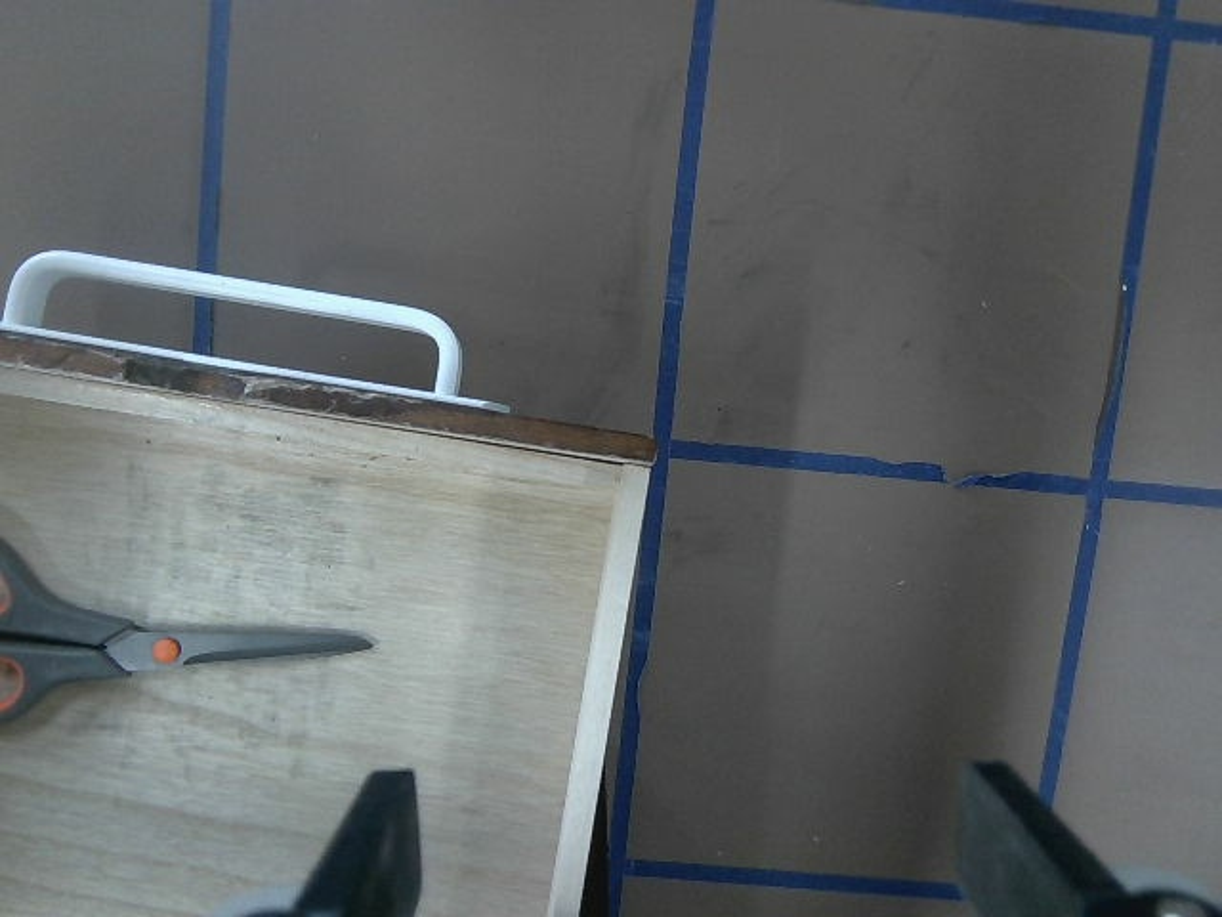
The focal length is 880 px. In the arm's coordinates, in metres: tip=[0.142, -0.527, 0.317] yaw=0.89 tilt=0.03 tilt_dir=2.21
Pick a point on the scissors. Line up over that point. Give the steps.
Scissors: pixel (58, 644)
Going straight down, the gripper lands at: (634, 530)
Offset right in the picture ≈ -0.224 m
Offset up in the picture ≈ -0.019 m
Picture right, in the arm's axes = (cos(yaw), sin(yaw)) = (cos(0.89), sin(0.89)) = (0.629, 0.777)
Picture up, in the arm's axes = (-sin(yaw), cos(yaw)) = (-0.777, 0.629)
Move = offset right × picture right + offset up × picture up = -0.224 × (0.629, 0.777) + (-0.019) × (-0.777, 0.629) = (-0.126, -0.186) m
New position = tip + move = (0.142, -0.527) + (-0.126, -0.186) = (0.016, -0.713) m
Length of the move = √((-0.126)² + (-0.186)²) = 0.225 m
Lined up already (within 0.02 m)? 0.225 ≥ 0.02, so no
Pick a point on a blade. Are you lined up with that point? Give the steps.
Blade: pixel (142, 650)
Going straight down, the gripper lands at: (634, 530)
Offset right in the picture ≈ -0.192 m
Offset up in the picture ≈ -0.022 m
Picture right, in the arm's axes = (cos(yaw), sin(yaw)) = (cos(0.89), sin(0.89)) = (0.629, 0.777)
Picture up, in the arm's axes = (-sin(yaw), cos(yaw)) = (-0.777, 0.629)
Move = offset right × picture right + offset up × picture up = -0.192 × (0.629, 0.777) + (-0.022) × (-0.777, 0.629) = (-0.104, -0.163) m
New position = tip + move = (0.142, -0.527) + (-0.104, -0.163) = (0.038, -0.690) m
Length of the move = √((-0.104)² + (-0.163)²) = 0.193 m
Lined up (within 0.02 m)? 0.193 ≥ 0.02, so no
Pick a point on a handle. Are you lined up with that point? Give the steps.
Handle: pixel (35, 277)
Going straight down, the gripper lands at: (634, 530)
Offset right in the picture ≈ -0.223 m
Offset up in the picture ≈ 0.119 m
Picture right, in the arm's axes = (cos(yaw), sin(yaw)) = (cos(0.89), sin(0.89)) = (0.629, 0.777)
Picture up, in the arm's axes = (-sin(yaw), cos(yaw)) = (-0.777, 0.629)
Move = offset right × picture right + offset up × picture up = -0.223 × (0.629, 0.777) + 0.119 × (-0.777, 0.629) = (-0.233, -0.098) m
New position = tip + move = (0.142, -0.527) + (-0.233, -0.098) = (-0.091, -0.625) m
Length of the move = √((-0.233)² + (-0.098)²) = 0.253 m
Lined up (within 0.02 m)? 0.253 ≥ 0.02, so no
